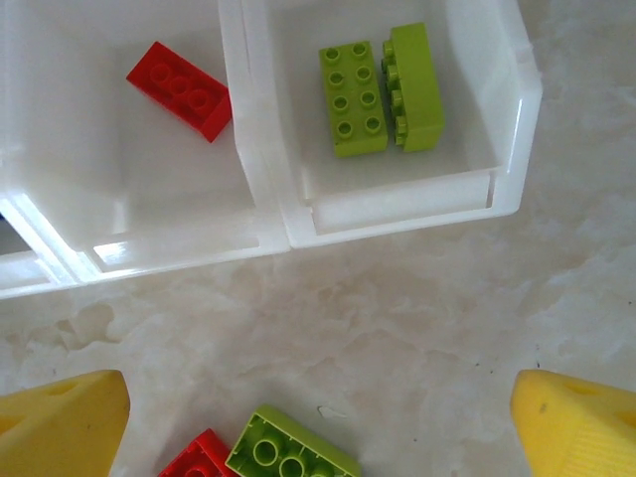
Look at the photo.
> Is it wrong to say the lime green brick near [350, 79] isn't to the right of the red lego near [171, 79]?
Yes
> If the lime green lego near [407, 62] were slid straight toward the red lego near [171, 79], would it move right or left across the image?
Left
